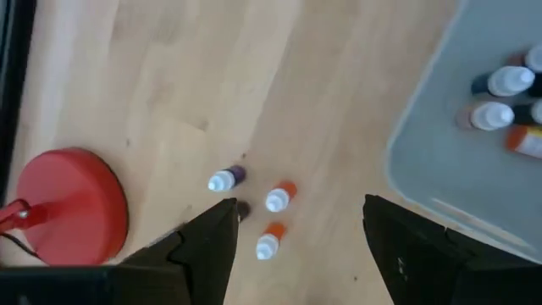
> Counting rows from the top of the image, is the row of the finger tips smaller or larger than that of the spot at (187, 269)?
smaller
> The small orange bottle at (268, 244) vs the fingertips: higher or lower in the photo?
lower
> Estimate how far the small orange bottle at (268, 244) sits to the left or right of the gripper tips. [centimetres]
left by 1.5 centimetres
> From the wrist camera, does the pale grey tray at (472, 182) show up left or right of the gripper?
right
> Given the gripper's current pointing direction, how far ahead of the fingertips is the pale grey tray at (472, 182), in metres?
about 0.096 metres
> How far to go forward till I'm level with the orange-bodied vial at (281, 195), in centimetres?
about 10.7 centimetres
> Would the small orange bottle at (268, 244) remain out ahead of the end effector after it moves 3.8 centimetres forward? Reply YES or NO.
YES
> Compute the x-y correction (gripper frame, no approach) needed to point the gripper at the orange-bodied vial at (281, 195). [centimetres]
left by 0.4 centimetres, down by 5.4 centimetres
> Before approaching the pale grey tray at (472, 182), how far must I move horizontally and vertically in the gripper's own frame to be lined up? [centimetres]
right by 14.5 centimetres, down by 3.7 centimetres
